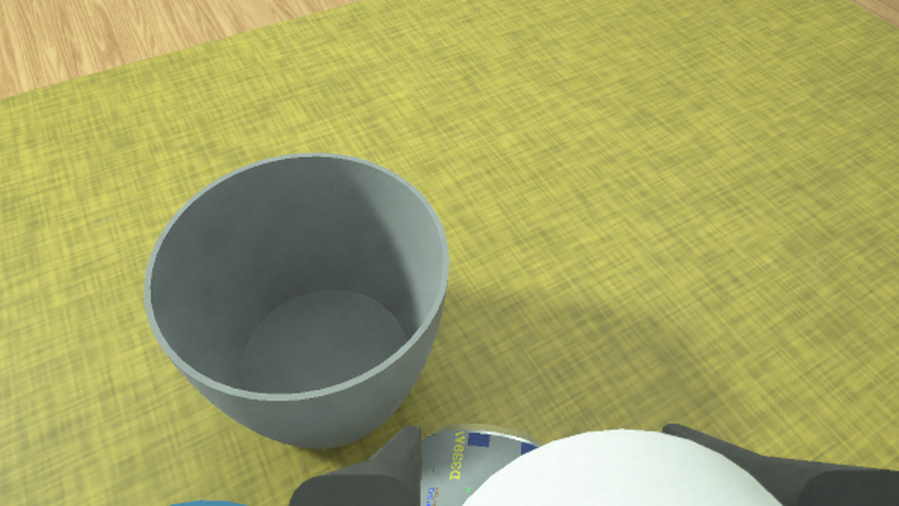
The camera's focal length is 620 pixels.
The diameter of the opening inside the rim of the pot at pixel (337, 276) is 102 mm.
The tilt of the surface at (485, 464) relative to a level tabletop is 5 deg.
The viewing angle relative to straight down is 36 deg.
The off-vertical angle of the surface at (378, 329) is 90 deg.
